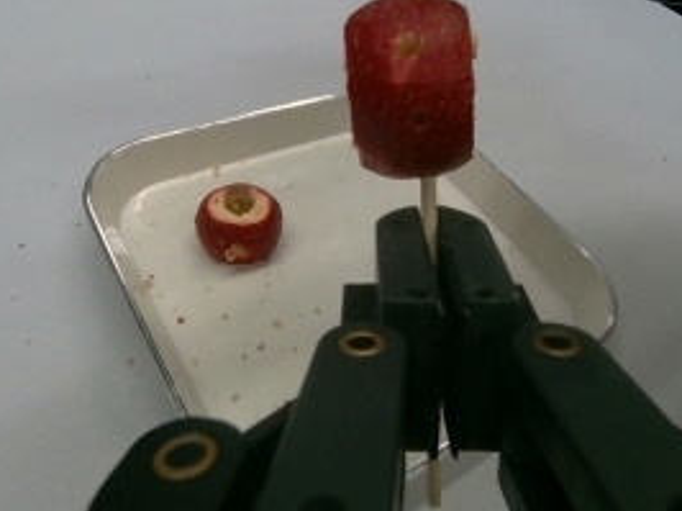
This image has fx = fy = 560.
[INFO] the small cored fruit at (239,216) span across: 0.028 meters
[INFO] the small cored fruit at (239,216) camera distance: 0.186 meters
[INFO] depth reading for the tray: 0.179 meters
